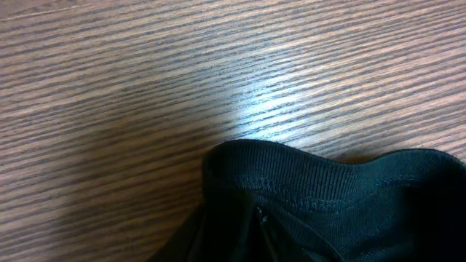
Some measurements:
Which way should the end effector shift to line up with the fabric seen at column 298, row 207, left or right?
I'd say right.
